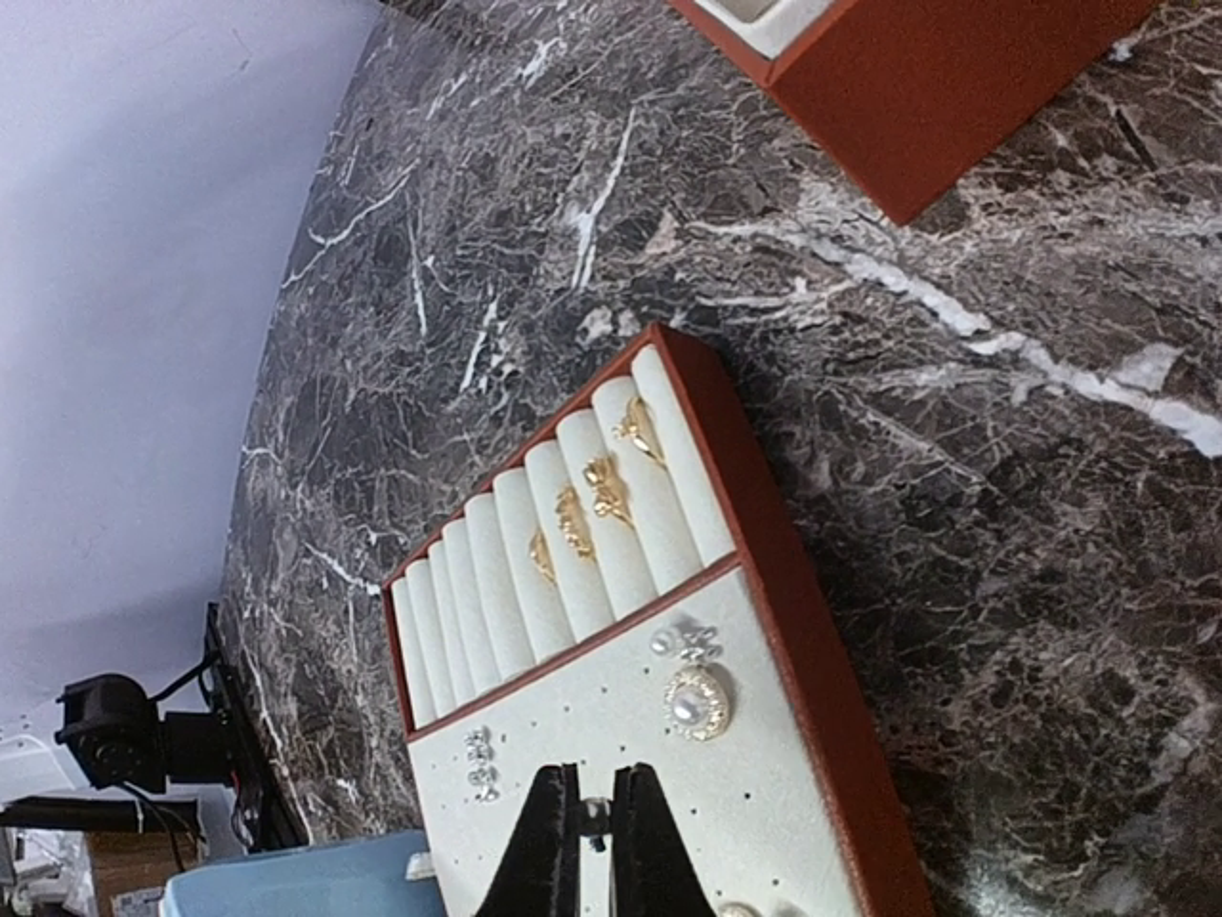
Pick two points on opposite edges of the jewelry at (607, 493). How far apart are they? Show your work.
True size ≈ 1.5 cm
Edge pixels: (597, 457), (614, 516)
Size in pixels = √((614 − 597)² + (516 − 457)²) = 61 px
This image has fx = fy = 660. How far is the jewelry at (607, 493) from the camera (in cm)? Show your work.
Distance = focal length × true size / size in pixels = 660 × 1.5 / 61 = 16.2 cm
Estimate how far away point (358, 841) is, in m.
0.217
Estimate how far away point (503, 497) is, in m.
0.187
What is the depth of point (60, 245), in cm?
45.3
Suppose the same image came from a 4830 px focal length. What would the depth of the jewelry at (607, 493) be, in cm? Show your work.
Distance = focal length × true size / size in pixels = 4830 × 1.5 / 61 = 118.8 cm
